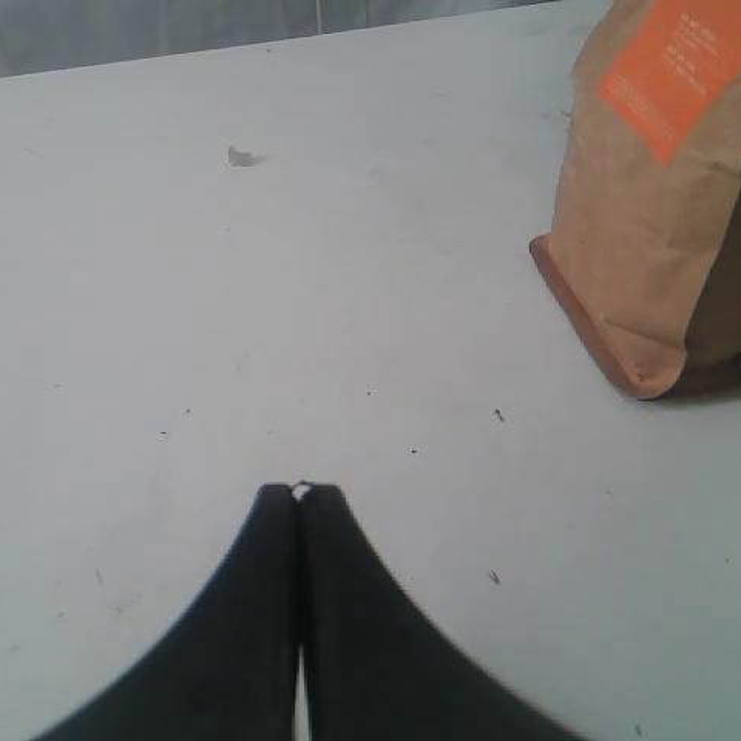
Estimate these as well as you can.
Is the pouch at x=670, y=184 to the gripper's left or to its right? Hmm, right.
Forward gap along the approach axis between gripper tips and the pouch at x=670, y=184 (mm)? 174 millimeters along the approach axis.
